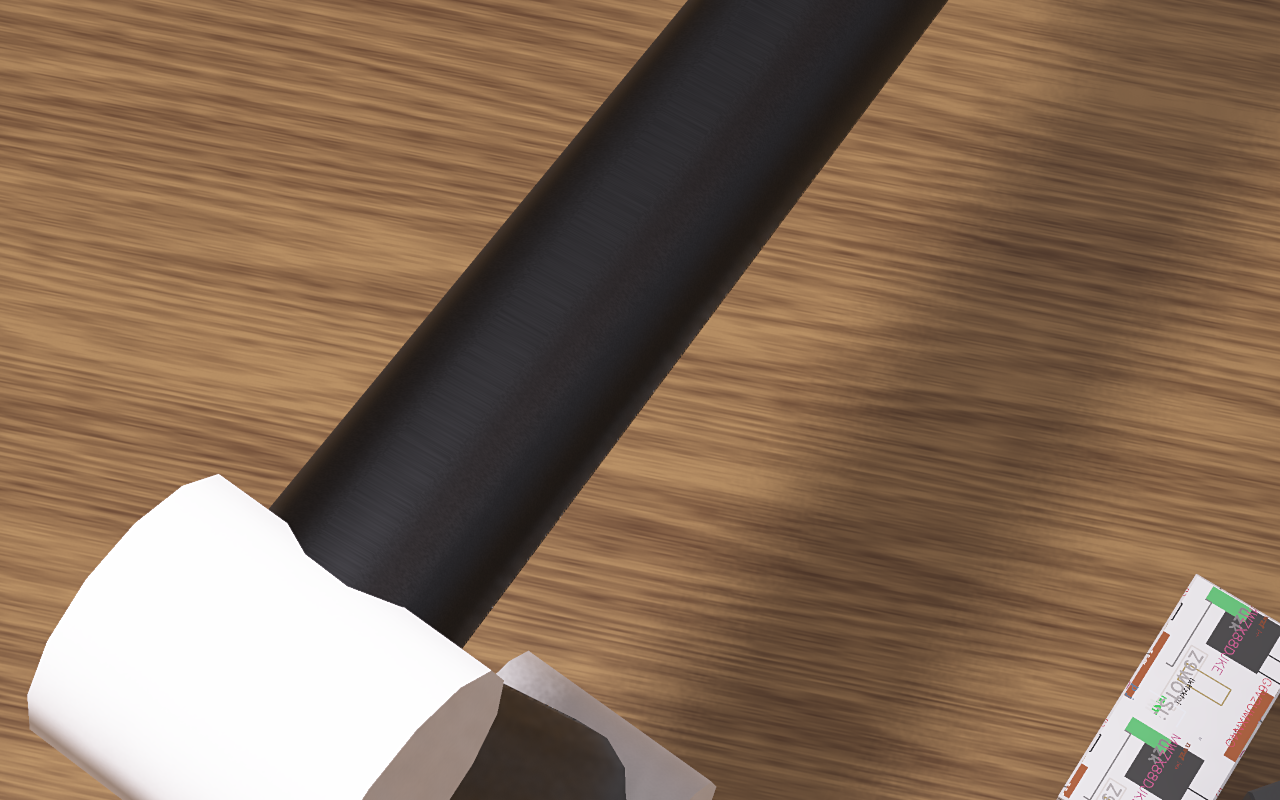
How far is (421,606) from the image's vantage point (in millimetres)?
599

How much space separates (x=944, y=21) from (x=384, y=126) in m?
0.235

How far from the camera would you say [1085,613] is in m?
1.131

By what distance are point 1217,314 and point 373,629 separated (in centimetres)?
66.8

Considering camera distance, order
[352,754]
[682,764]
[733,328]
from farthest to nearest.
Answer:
[733,328] > [682,764] > [352,754]

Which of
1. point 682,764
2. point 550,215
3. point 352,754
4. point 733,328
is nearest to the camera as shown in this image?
point 352,754

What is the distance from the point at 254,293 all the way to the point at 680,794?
1.213ft

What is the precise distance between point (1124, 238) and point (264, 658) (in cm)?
68.7

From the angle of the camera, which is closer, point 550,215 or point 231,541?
point 231,541

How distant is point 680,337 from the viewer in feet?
2.157

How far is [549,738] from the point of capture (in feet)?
2.544

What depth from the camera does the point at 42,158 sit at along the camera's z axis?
1207 millimetres

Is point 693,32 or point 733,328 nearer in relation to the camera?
point 693,32

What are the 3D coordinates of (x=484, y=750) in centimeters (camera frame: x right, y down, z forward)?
(-3.6, 8.1, 68.9)

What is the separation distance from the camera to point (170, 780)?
0.578 metres

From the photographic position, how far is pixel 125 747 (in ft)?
1.904

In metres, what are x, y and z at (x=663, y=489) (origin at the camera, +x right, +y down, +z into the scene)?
(0.009, 0.034, 1.151)

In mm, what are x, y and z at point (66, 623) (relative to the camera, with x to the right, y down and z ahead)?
(-111, 43, 580)

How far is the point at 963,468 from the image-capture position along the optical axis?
3.790ft

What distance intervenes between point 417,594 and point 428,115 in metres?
0.639

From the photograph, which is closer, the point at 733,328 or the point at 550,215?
the point at 550,215

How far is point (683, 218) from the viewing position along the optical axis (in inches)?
25.80

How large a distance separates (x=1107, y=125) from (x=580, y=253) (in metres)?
0.615
